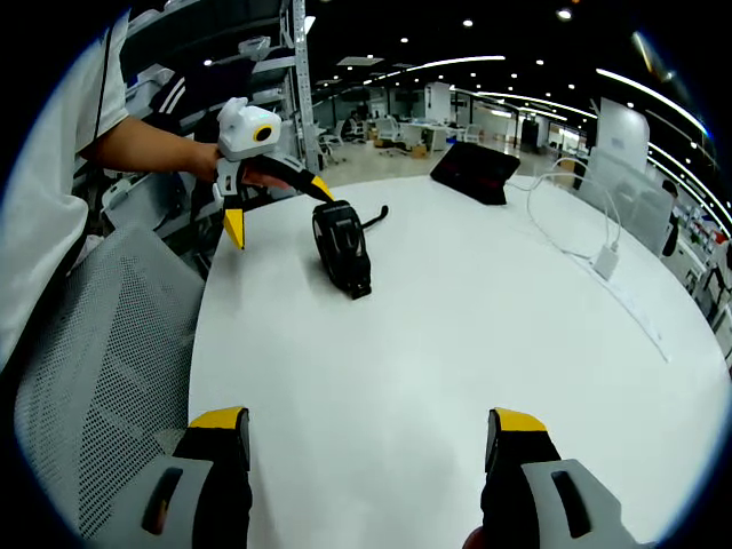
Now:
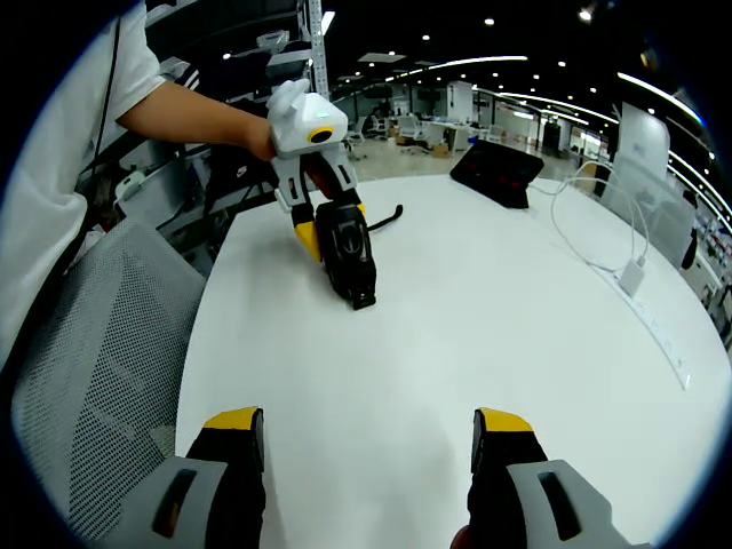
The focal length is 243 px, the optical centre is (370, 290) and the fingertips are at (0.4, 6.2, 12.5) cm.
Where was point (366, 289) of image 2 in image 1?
[362, 281]
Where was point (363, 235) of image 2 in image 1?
[358, 231]
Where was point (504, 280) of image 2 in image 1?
[486, 270]
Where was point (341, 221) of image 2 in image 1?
[338, 219]
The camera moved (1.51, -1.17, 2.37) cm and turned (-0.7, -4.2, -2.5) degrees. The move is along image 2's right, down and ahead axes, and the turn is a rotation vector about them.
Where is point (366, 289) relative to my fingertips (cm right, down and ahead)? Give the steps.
Same point in image 1: (362, 281)
Lens distortion: small
Without the rotation = (362, 281) rotated by (0.7, 4.2, 2.5) degrees = (380, 278)
Parallax in x = 380 - 366 = 14 px
Pixels from centre = 380 - 370 = 10 px
Depth = (focal length · move right - pixels from centre · move ahead) / parallax = (243 · 1.51 - 10 · 2.37) / 14 = (366.93 - 23.7) / 14 = 343.23 / 14 = 24.5 cm
Right of the camera = (x - centre x) · depth / focal length = (366 - 370) · 24.5 / 243 = -0.4 cm
Down from the camera = (y - centre y) · depth / focal length = (289 - 290) · 24.5 / 243 = -0.1 cm
From the fingertips = (right, down, depth) - fingertips = (-0.4, -0.1, 24.5) - (0.4, 6.2, 12.5) = (-0.8, -6.3, 12.0) cm
Is that point where the fingertips would close? no
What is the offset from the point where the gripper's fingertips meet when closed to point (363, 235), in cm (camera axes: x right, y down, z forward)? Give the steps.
Same point in image 1: (358, 231)
Lens distortion: too large to triangulate
Depth by eye ≈ 22.8 cm
Right of the camera = (x - centre x) · depth / focal length = (363 - 370) · 22.8 / 243 = -0.7 cm
Down from the camera = (y - centre y) · depth / focal length = (235 - 290) · 22.8 / 243 = -5.2 cm
From the fingertips = (right, down, depth) - fingertips = (-0.7, -5.2, 22.8) - (0.4, 6.2, 12.5) = (-1.1, -11.4, 10.3) cm
Is that point where the fingertips would close? no
